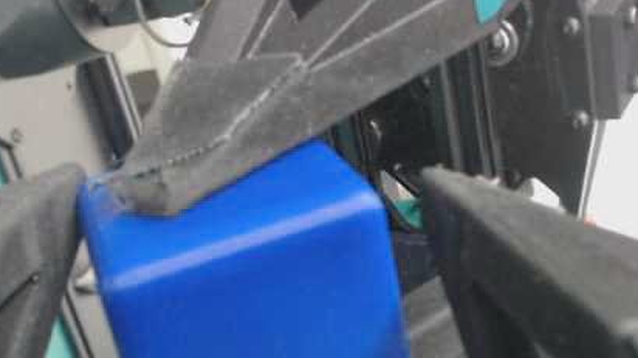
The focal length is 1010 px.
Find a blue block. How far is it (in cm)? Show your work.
Position in the image: (253, 304)
Endpoints: (116, 340), (396, 289)
Size in pixels = √((396 − 116)² + (340 − 289)²) = 285 px
Real size ≈ 3.9 cm
Depth = focal length × real size ÷ size in pixels = 1010 × 3.9 ÷ 285 = 13.8 cm
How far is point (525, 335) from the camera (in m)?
0.127
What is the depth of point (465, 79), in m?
0.225
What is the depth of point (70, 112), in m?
0.654
